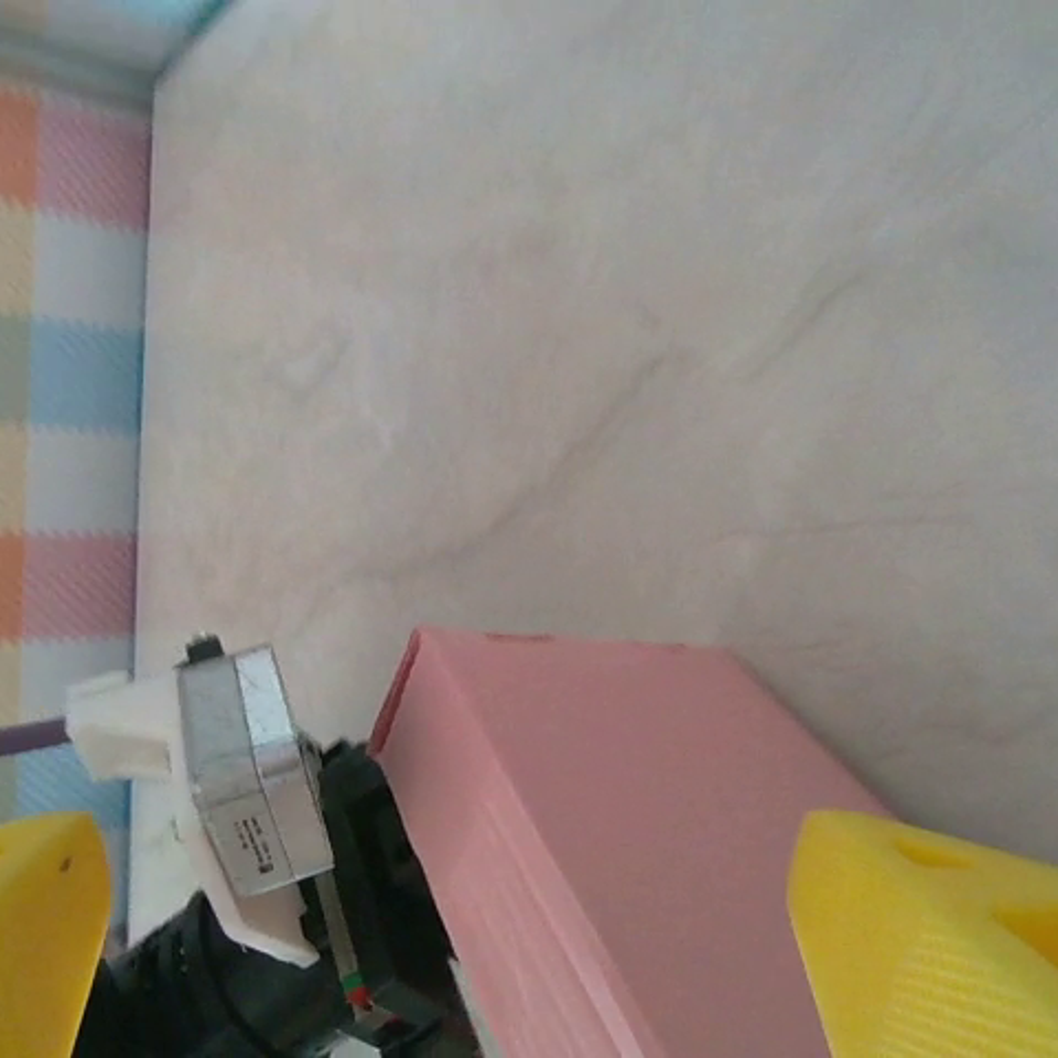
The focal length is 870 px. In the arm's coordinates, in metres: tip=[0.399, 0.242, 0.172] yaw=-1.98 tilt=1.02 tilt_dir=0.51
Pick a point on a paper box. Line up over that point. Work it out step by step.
Paper box: pixel (622, 794)
Going straight down, the gripper lands at: (1028, 722)
Offset right in the picture ≈ -0.040 m
Offset up in the picture ≈ -0.010 m
Picture right, in the arm's axes = (cos(yaw), sin(yaw)) = (cos(-1.98), sin(-1.98)) = (-0.398, -0.917)
Picture up, in the arm's axes = (-sin(yaw), cos(yaw)) = (0.917, -0.398)
Move = offset right * picture right + offset up * picture up = -0.040 * (-0.398, -0.917) + (-0.010) * (0.917, -0.398) = (0.007, 0.041) m
Goal = tip + move = (0.399, 0.242) + (0.007, 0.041) = (0.406, 0.283) m
Length of the move = sqrt(0.007^2 + 0.041^2) = 0.042 m
Lined up before moving (within 0.02 m)? 0.042 >= 0.02, so no
